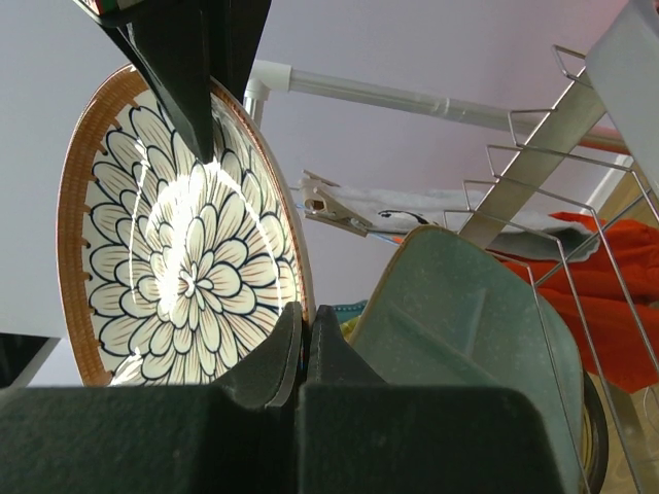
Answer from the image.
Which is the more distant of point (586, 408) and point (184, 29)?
Point (586, 408)
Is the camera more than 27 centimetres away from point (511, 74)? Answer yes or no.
Yes
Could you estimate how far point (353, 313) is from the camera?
35.2 centimetres
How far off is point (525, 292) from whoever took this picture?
25.6 centimetres
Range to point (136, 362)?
23.2 centimetres
